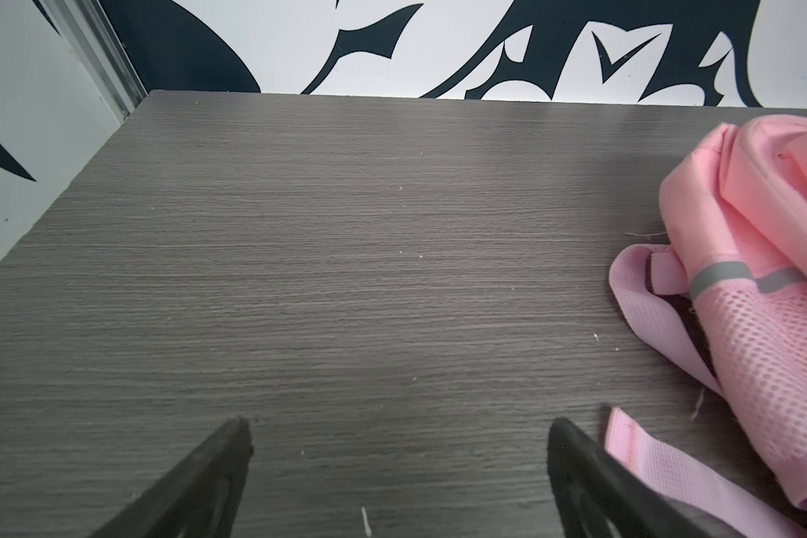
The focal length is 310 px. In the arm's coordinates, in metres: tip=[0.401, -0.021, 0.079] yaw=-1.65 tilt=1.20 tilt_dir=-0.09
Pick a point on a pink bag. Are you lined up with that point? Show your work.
Pink bag: pixel (744, 194)
Spot straight below the gripper: (384, 482)
Gap right in the image ≈ 0.202 m
Gap up in the image ≈ 0.119 m
Image right, in the arm's axes = (cos(yaw), sin(yaw)) = (cos(-1.65), sin(-1.65)) = (-0.079, -0.997)
Image up, in the arm's axes = (-sin(yaw), cos(yaw)) = (0.997, -0.079)
Move = gap right * image right + gap up * image up = 0.202 * (-0.079, -0.997) + 0.119 * (0.997, -0.079) = (0.103, -0.211) m
Goal = tip + move = (0.401, -0.021) + (0.103, -0.211) = (0.504, -0.232) m
Length of the move = sqrt(0.103^2 + (-0.211)^2) = 0.235 m
Lined up (within 0.02 m)? 0.235 >= 0.02, so no
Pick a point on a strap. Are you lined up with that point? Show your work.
Strap: pixel (664, 467)
Spot straight below the gripper: (384, 482)
Gap right in the image ≈ 0.136 m
Gap up in the image ≈ 0.006 m
Image right, in the arm's axes = (cos(yaw), sin(yaw)) = (cos(-1.65), sin(-1.65)) = (-0.079, -0.997)
Image up, in the arm's axes = (-sin(yaw), cos(yaw)) = (0.997, -0.079)
Move = gap right * image right + gap up * image up = 0.136 * (-0.079, -0.997) + 0.006 * (0.997, -0.079) = (-0.005, -0.136) m
Goal = tip + move = (0.401, -0.021) + (-0.005, -0.136) = (0.396, -0.157) m
Length of the move = sqrt((-0.005)^2 + (-0.136)^2) = 0.136 m
Lined up (within 0.02 m)? 0.136 >= 0.02, so no
